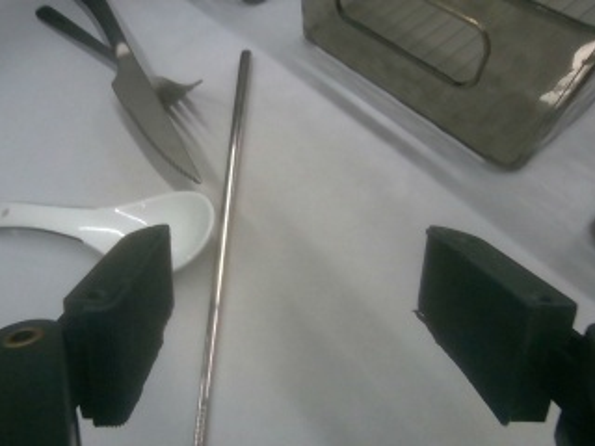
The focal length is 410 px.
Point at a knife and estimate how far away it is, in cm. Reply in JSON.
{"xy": [132, 88], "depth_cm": 23.0}
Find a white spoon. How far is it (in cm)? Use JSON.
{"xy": [183, 209], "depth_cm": 18.5}
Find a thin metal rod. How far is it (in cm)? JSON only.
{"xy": [237, 129], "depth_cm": 22.3}
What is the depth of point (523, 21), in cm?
13.8
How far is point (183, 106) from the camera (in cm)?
23.8
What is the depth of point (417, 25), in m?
0.176
